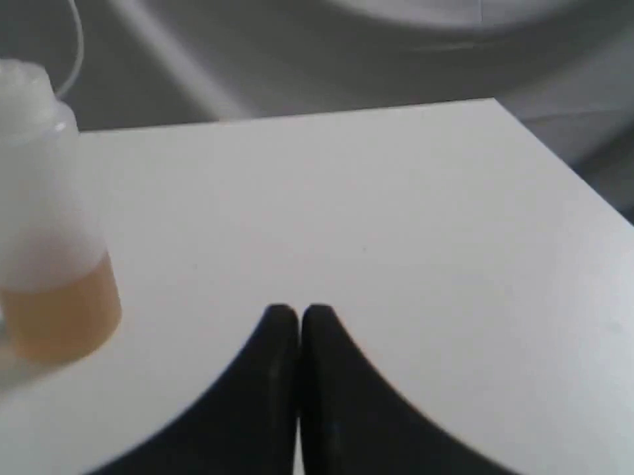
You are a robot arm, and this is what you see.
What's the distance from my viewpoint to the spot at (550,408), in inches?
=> 12.5 inches
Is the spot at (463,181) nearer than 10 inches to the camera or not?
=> no
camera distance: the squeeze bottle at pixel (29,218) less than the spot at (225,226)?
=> yes
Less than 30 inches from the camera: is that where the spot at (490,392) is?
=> yes
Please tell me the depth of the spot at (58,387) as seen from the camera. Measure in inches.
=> 12.4 inches
